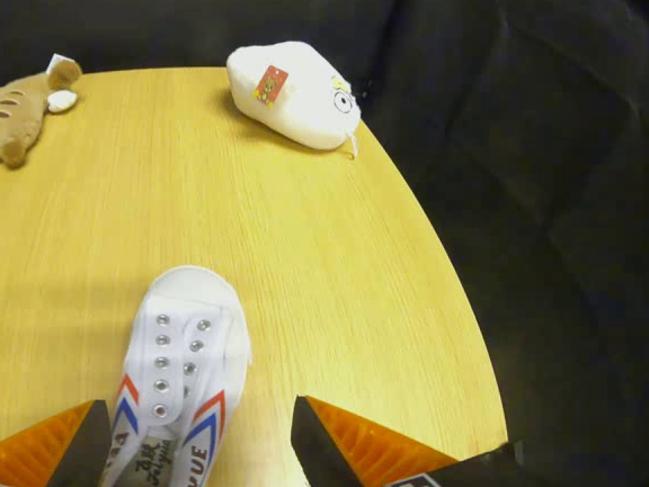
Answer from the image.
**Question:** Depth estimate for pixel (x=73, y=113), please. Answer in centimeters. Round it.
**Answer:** 44 cm

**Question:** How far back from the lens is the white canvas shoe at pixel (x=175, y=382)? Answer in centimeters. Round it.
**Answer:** 19 cm

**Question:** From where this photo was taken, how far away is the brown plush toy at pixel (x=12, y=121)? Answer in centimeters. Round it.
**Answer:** 31 cm

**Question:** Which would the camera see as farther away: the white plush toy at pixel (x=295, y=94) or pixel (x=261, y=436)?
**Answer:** the white plush toy at pixel (x=295, y=94)

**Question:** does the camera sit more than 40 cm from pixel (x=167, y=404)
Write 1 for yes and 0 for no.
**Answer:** 0

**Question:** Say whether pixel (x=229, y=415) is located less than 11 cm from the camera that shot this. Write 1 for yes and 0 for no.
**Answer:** 0

